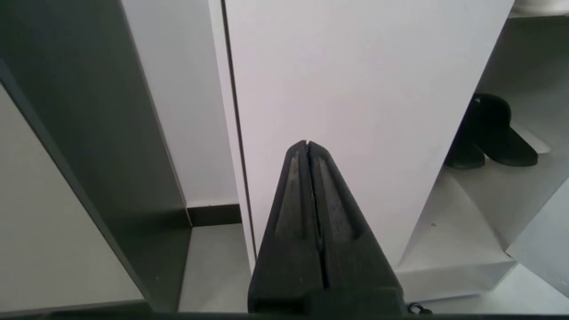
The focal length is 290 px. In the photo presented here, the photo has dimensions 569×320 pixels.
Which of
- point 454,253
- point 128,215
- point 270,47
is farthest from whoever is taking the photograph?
point 454,253

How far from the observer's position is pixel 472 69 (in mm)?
308

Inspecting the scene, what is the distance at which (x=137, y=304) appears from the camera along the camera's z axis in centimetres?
52.5

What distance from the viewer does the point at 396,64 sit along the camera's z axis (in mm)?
295

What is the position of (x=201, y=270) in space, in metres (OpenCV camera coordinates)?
(-0.208, 0.268, 0.728)

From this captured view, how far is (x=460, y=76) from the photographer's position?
31.1cm

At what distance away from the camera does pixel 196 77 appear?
57.0 centimetres

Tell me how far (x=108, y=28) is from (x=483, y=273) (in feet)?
2.698

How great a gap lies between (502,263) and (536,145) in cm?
24.9

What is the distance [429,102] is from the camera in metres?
0.329

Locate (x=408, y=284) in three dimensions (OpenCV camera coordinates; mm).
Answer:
(257, 249, 598)

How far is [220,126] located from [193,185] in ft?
0.639

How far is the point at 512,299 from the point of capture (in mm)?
637

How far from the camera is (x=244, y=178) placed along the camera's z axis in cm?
38.5

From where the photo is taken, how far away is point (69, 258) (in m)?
0.421

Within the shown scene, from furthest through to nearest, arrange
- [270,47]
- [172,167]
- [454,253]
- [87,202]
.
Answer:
[172,167] > [454,253] > [87,202] > [270,47]

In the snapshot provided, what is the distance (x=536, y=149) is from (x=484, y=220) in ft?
0.695

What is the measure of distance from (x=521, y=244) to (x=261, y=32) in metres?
0.613

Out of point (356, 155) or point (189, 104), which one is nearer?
point (356, 155)

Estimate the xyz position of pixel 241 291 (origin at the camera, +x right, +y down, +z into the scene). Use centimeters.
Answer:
(-10.0, 29.8, 67.9)

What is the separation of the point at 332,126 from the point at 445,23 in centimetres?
14.8

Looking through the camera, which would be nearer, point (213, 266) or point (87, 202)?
point (87, 202)

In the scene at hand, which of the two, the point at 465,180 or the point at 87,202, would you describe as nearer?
the point at 87,202
